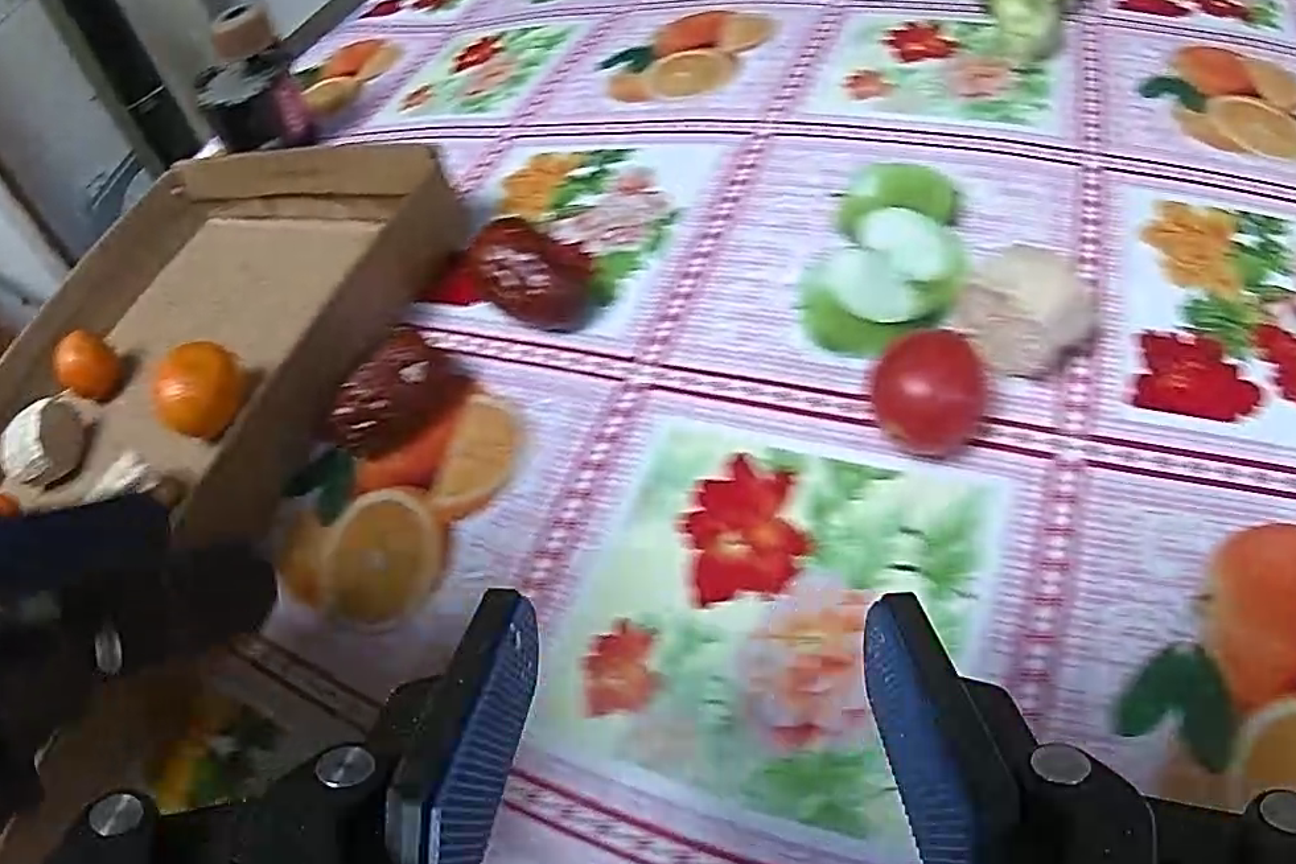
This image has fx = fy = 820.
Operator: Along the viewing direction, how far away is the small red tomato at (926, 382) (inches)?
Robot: 7.4 in
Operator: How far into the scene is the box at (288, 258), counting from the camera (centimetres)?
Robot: 32.7 cm
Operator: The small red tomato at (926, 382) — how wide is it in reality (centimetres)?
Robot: 2.9 cm
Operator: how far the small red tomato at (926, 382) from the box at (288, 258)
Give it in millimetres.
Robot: 281 mm
